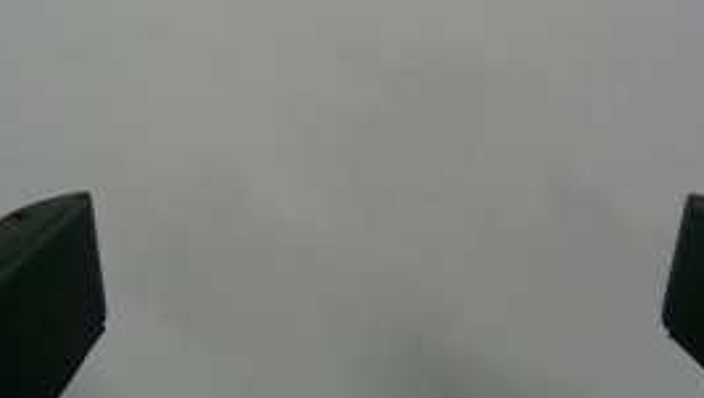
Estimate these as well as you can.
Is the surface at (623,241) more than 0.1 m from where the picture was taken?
yes
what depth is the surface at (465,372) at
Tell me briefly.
The distance between the lens and the surface at (465,372) is 0.151 m.
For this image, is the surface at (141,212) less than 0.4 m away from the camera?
yes
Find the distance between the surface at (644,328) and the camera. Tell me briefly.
Seen from the camera, the surface at (644,328) lies at a depth of 0.154 m.
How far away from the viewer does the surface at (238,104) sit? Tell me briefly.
The estimated depth of the surface at (238,104) from the camera is 0.193 m.
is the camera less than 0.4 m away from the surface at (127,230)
yes
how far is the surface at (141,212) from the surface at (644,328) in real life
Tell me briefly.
The estimated distance from the surface at (141,212) to the surface at (644,328) is 0.147 m.
